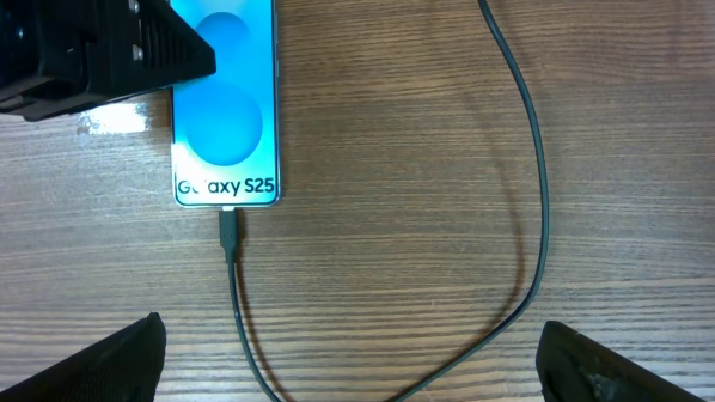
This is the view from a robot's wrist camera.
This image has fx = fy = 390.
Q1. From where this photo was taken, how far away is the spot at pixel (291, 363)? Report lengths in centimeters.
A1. About 25.3 cm.

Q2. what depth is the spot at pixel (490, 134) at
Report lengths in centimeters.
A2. The depth is 23.8 cm.

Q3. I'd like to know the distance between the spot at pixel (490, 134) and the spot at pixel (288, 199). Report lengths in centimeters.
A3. About 13.2 cm, straight-line.

